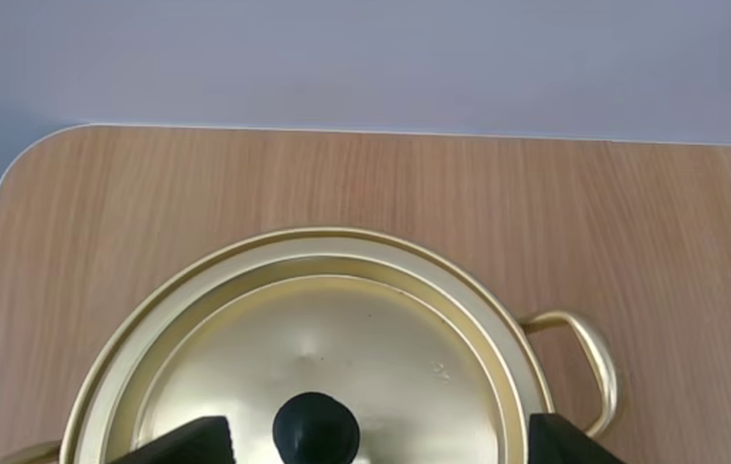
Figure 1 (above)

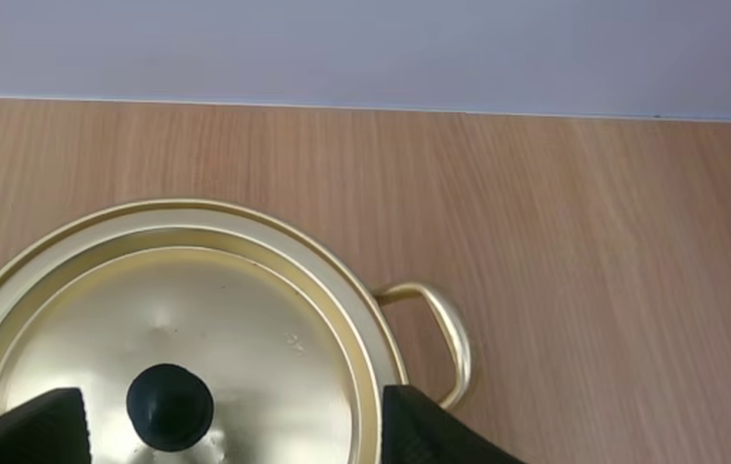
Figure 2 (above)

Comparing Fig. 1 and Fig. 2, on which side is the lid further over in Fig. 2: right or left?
left
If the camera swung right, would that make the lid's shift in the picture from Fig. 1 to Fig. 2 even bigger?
yes
